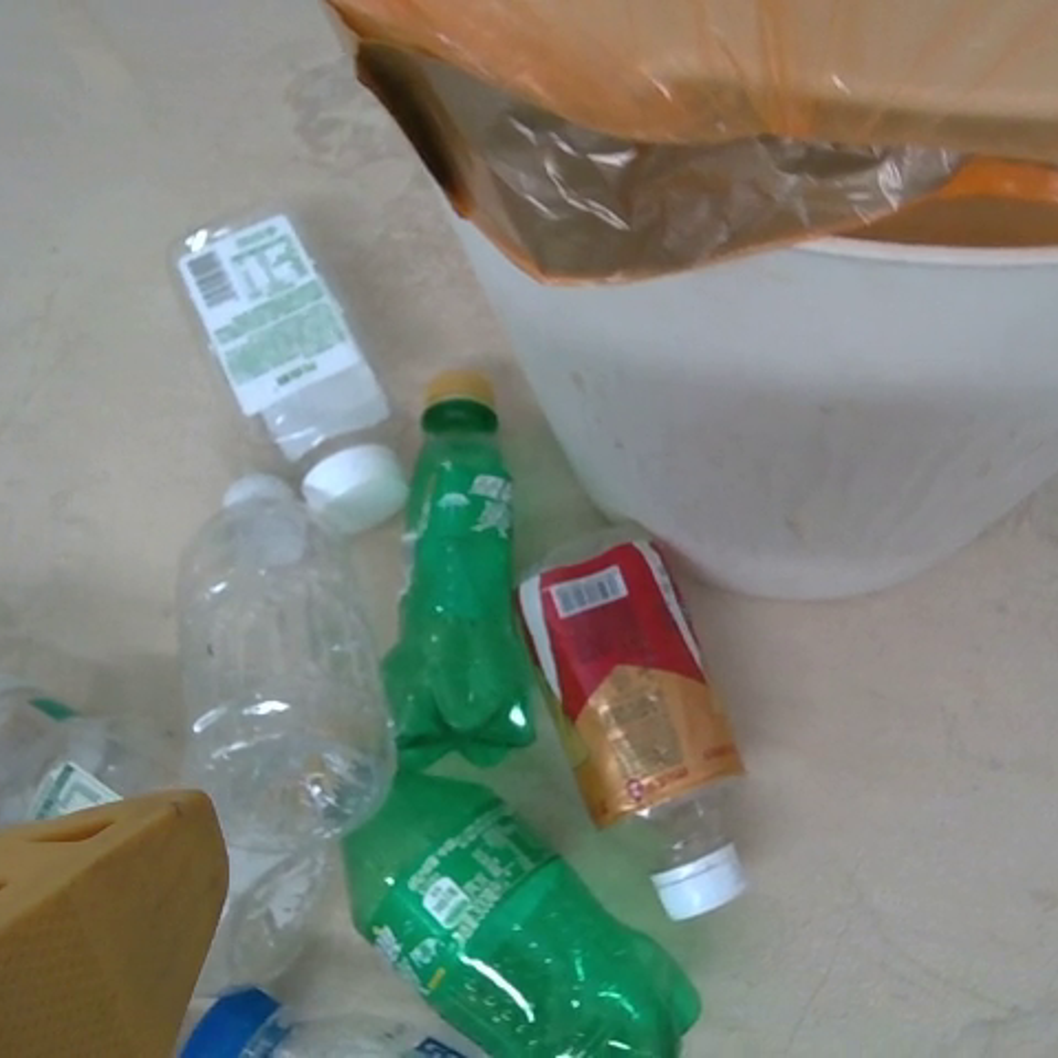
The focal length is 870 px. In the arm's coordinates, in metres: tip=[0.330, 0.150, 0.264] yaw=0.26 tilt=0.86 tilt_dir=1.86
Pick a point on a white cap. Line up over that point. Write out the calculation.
White cap: pixel (699, 887)
Spot straight below the gripper: (681, 870)
Gap right in the picture ~ 0.006 m
Gap up in the picture ~ -0.006 m
Picture right, in the arm's axes = (cos(yaw), sin(yaw)) = (cos(0.26), sin(0.26)) = (0.966, 0.257)
Picture up, in the arm's axes = (-sin(yaw), cos(yaw)) = (-0.257, 0.966)
Move = gap right * picture right + gap up * picture up = 0.006 * (0.966, 0.257) + (-0.006) * (-0.257, 0.966) = (0.007, -0.004) m
Target = tip + move = (0.330, 0.150) + (0.007, -0.004) = (0.337, 0.146) m
Length of the move = sqrt(0.007**2 + (-0.004)**2) = 0.008 m
Lined up to begin with (within 0.02 m)? 0.008 < 0.02, so yes
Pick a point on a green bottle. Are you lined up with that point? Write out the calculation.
Green bottle: pixel (459, 891)
Spot straight below the gripper: (681, 870)
Gap right in the picture ~ -0.069 m
Gap up in the picture ~ -0.007 m
Picture right, in the arm's axes = (cos(yaw), sin(yaw)) = (cos(0.26), sin(0.26)) = (0.966, 0.257)
Picture up, in the arm's axes = (-sin(yaw), cos(yaw)) = (-0.257, 0.966)
Move = gap right * picture right + gap up * picture up = -0.069 * (0.966, 0.257) + (-0.007) * (-0.257, 0.966) = (-0.065, -0.024) m
Target = tip + move = (0.330, 0.150) + (-0.065, -0.024) = (0.265, 0.126) m
Length of the move = sqrt((-0.065)**2 + (-0.024)**2) = 0.069 m
Lined up (within 0.02 m)? 0.069 >= 0.02, so no
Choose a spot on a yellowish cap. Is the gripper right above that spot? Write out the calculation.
Yellowish cap: pixel (455, 384)
Spot straight below the gripper: (681, 870)
Gap right in the picture ~ -0.093 m
Gap up in the picture ~ 0.188 m
Picture right, in the arm's axes = (cos(yaw), sin(yaw)) = (cos(0.26), sin(0.26)) = (0.966, 0.257)
Picture up, in the arm's axes = (-sin(yaw), cos(yaw)) = (-0.257, 0.966)
Move = gap right * picture right + gap up * picture up = -0.093 * (0.966, 0.257) + 0.188 * (-0.257, 0.966) = (-0.138, 0.158) m
Target = tip + move = (0.330, 0.150) + (-0.138, 0.158) = (0.192, 0.308) m
Length of the move = sqrt((-0.138)**2 + 0.158**2) = 0.210 m
Lined up (within 0.02 m)? 0.210 >= 0.02, so no
